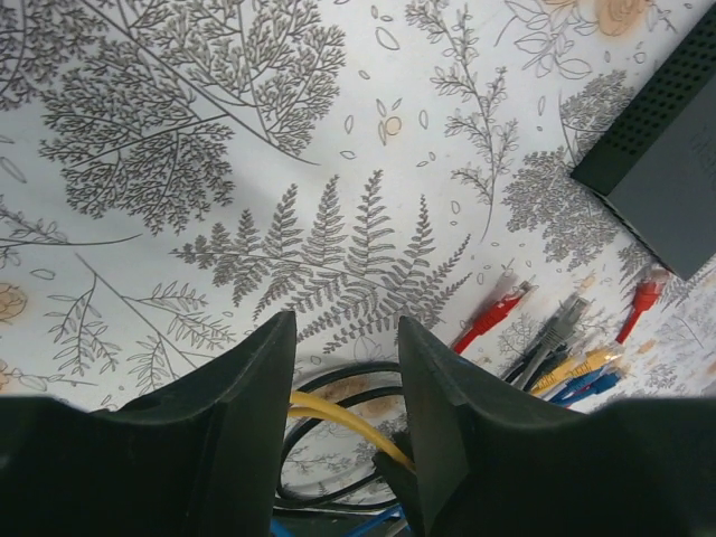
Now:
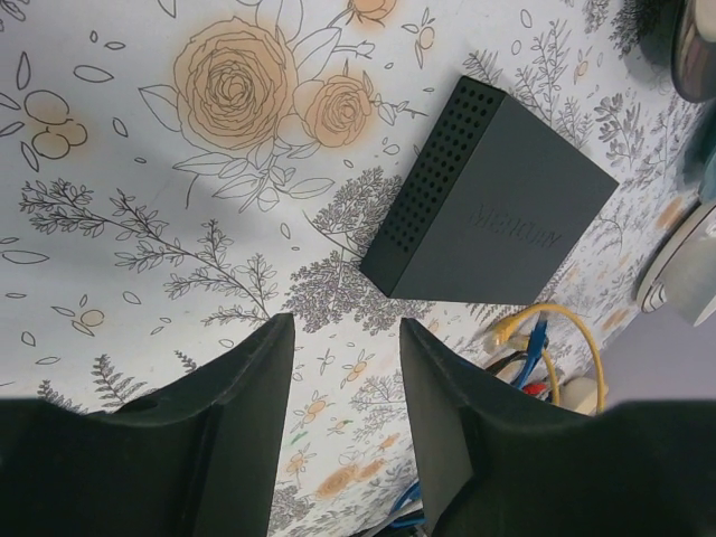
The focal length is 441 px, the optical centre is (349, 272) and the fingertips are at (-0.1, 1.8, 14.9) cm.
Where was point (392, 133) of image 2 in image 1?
[647, 40]
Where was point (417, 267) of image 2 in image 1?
[636, 174]
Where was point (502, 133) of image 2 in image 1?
out of view
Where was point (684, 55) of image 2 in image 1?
out of view
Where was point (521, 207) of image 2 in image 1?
out of view
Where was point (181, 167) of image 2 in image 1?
[510, 3]
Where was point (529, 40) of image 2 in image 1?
out of view
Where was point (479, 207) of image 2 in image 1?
[701, 131]
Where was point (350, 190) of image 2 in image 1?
[597, 86]
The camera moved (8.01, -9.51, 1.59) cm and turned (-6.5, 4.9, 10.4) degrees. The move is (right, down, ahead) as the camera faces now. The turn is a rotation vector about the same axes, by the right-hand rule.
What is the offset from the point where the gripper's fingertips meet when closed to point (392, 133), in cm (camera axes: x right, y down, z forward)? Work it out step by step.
Same point in image 1: (647, 40)
Lens distortion: small
Corrected for the turn = (647, 40) rotated by (6.5, -4.9, -10.4) degrees = (563, -64)
Shift in y = -64 - 133 = -197 px
Pixels from centre = -64 - 272 = -336 px
Depth = (focal length · move down - pixels from centre · move ahead) / shift = (441 · (-9.51) - (-336) · 1.59) / (-197) = (-4193.91 - (-534.24)) / (-197) = -3659.67 / (-197) = 18.6 cm
Right of the camera = (x - centre x) · depth / focal length = (392 - 349) · 18.6 / 441 = 1.8 cm
Down from the camera = (y - centre y) · depth / focal length = (133 - 272) · 18.6 / 441 = -5.9 cm
From the fingertips = (right, down, depth) - fingertips = (1.8, -5.9, 18.6) - (-0.1, 1.8, 14.9) = (1.9, -7.7, 3.7) cm
Between the fingers? no
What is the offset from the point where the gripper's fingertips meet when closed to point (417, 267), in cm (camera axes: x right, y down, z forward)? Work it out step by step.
Same point in image 1: (636, 174)
Lens distortion: small
Corrected for the turn = (636, 174) rotated by (6.5, -4.9, -10.4) degrees = (569, 79)
Shift in y = 79 - 267 = -188 px
Pixels from centre = 79 - 272 = -193 px
Depth = (focal length · move down - pixels from centre · move ahead) / shift = (441 · (-9.51) - (-193) · 1.59) / (-188) = (-4193.91 - (-306.87)) / (-188) = -3887.04 / (-188) = 20.7 cm
Right of the camera = (x - centre x) · depth / focal length = (417 - 349) · 20.7 / 441 = 3.2 cm
Down from the camera = (y - centre y) · depth / focal length = (267 - 272) · 20.7 / 441 = -0.2 cm
From the fingertips = (right, down, depth) - fingertips = (3.2, -0.2, 20.7) - (-0.1, 1.8, 14.9) = (3.3, -2.0, 5.8) cm
Between the fingers? no
